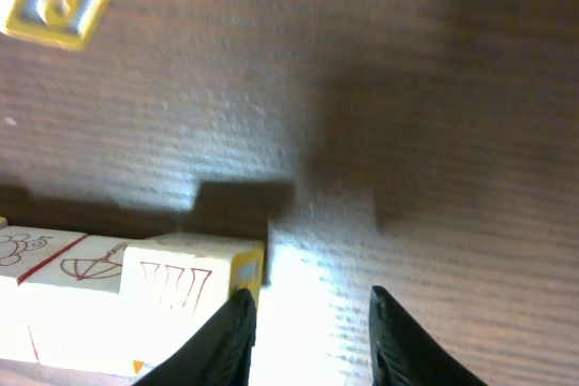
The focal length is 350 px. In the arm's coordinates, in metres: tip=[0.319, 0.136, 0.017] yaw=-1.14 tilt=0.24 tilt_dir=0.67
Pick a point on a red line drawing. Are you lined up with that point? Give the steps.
Red line drawing: at (1, 251)
Going straight down, the gripper lands at: (309, 273)
Offset right in the image ~ -0.098 m
Offset up in the image ~ 0.012 m
Image right, in the arm's axes = (cos(yaw), sin(yaw)) = (cos(-1.14), sin(-1.14)) = (0.418, -0.909)
Image up, in the arm's axes = (-sin(yaw), cos(yaw)) = (0.909, 0.418)
Move = offset right * image right + offset up * image up = -0.098 * (0.418, -0.909) + 0.012 * (0.909, 0.418) = (-0.030, 0.094) m
Target = tip + move = (0.319, 0.136) + (-0.030, 0.094) = (0.289, 0.230) m
Length of the move = sqrt((-0.030)**2 + 0.094**2) = 0.099 m
Lined up (within 0.02 m)? 0.099 >= 0.02, so no
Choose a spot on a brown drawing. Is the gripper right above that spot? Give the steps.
Brown drawing: at (175, 283)
Going straight down, the gripper lands at: (309, 273)
Offset right in the image ~ -0.035 m
Offset up in the image ~ 0.010 m, ignoring height (the point only appears below the landing spot because of the viewpoint)
Image right, in the arm's axes = (cos(yaw), sin(yaw)) = (cos(-1.14), sin(-1.14)) = (0.418, -0.909)
Image up, in the arm's axes = (-sin(yaw), cos(yaw)) = (0.909, 0.418)
Move = offset right * image right + offset up * image up = -0.035 * (0.418, -0.909) + 0.010 * (0.909, 0.418) = (-0.006, 0.036) m
Target = tip + move = (0.319, 0.136) + (-0.006, 0.036) = (0.313, 0.172) m
Length of the move = sqrt((-0.006)**2 + 0.036**2) = 0.036 m
Lined up (within 0.02 m)? 0.036 >= 0.02, so no
